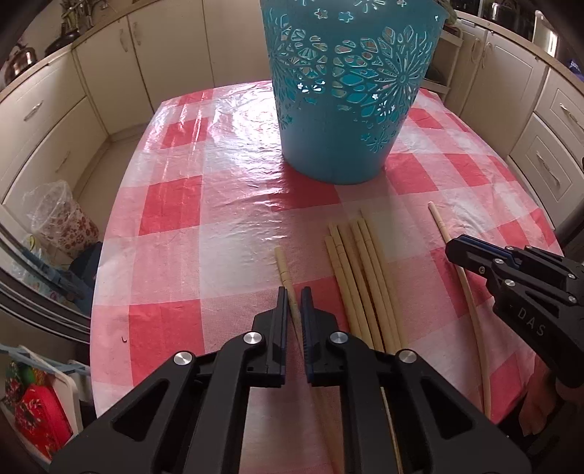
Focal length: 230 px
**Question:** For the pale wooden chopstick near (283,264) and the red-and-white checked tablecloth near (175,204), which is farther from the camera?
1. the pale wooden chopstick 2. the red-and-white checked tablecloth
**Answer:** 2. the red-and-white checked tablecloth

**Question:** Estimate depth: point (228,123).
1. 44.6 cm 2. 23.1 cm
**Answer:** 2. 23.1 cm

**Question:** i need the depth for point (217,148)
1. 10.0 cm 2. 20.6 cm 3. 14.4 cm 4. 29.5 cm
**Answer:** 2. 20.6 cm

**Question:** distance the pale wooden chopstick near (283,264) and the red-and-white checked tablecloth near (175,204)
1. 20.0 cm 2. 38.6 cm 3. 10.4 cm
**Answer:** 3. 10.4 cm

